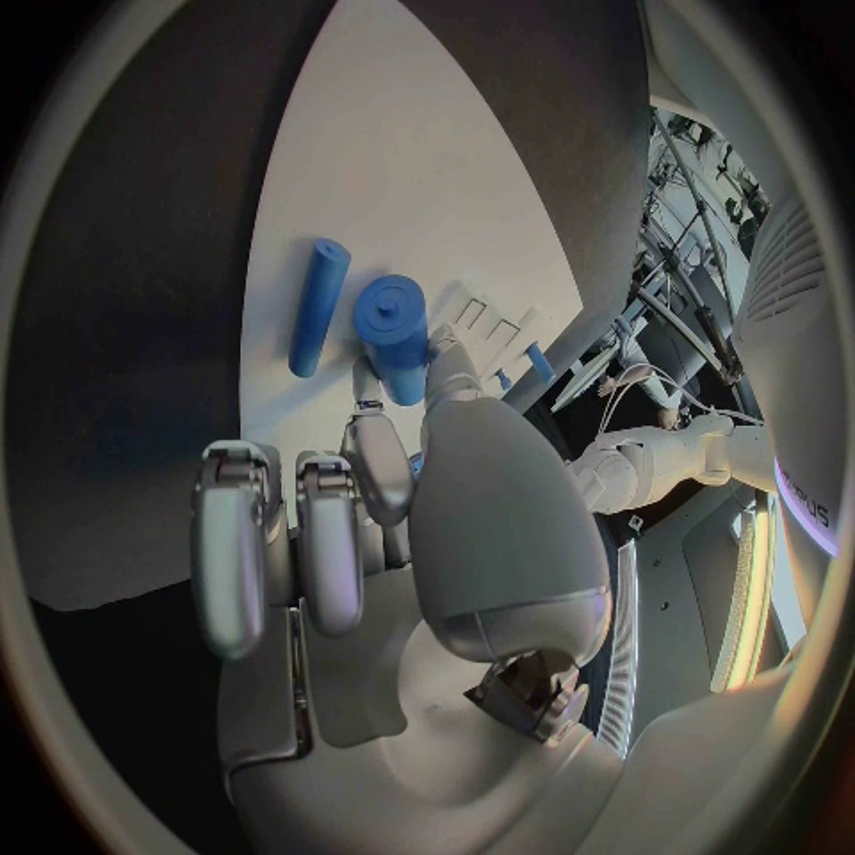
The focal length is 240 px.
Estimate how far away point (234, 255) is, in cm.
6.2
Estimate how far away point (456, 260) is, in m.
0.121
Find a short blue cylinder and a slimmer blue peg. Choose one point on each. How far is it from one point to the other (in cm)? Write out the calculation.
Short blue cylinder: at (392, 325), depth: about 9.6 cm
Slimmer blue peg: at (321, 303), depth: about 8.1 cm
Difference across the image: about 2.6 cm
Depth difference = 9.6 - 8.1 = 1.5 cm
Total distance = sqrt(difference across the image^2 + depth difference^2) = sqrt(2.6^2 + 1.5^2) = 3.0 cm
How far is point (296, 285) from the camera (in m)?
0.084
